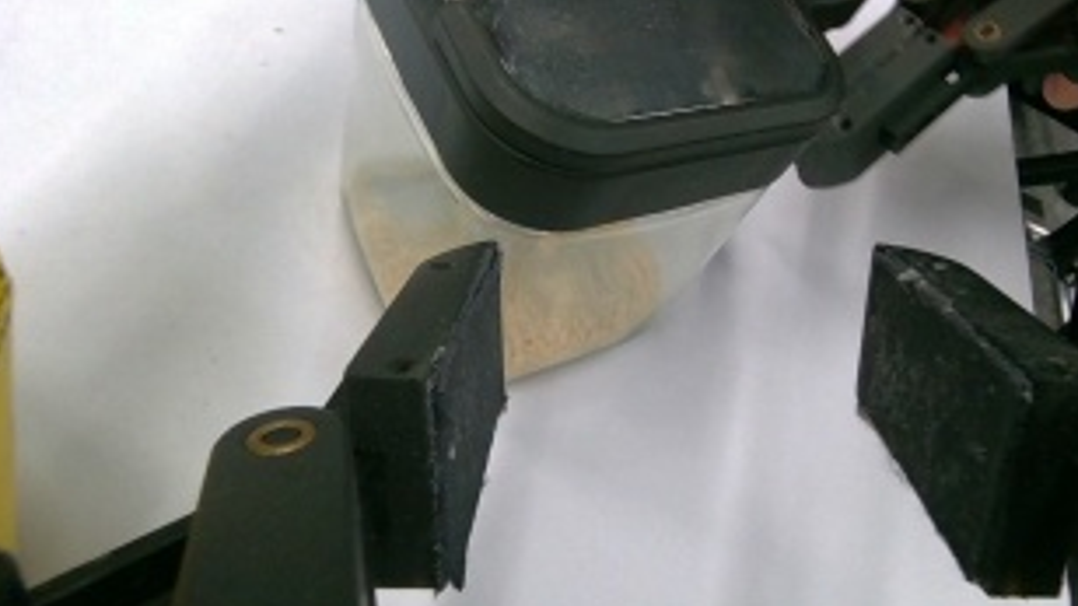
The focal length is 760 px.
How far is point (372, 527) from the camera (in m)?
0.074
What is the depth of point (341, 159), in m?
0.193
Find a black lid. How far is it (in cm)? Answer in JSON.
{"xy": [621, 82], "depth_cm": 12.3}
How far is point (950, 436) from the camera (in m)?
0.082
